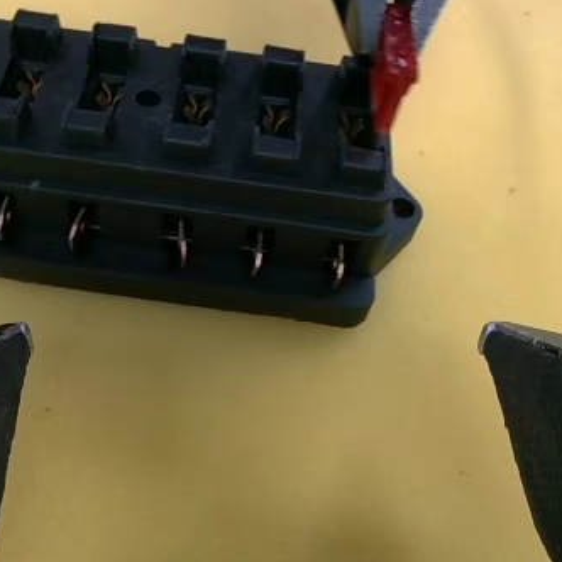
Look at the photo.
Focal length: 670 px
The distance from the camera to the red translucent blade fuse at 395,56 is 4.2 inches.
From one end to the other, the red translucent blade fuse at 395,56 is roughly 0.7 inches.
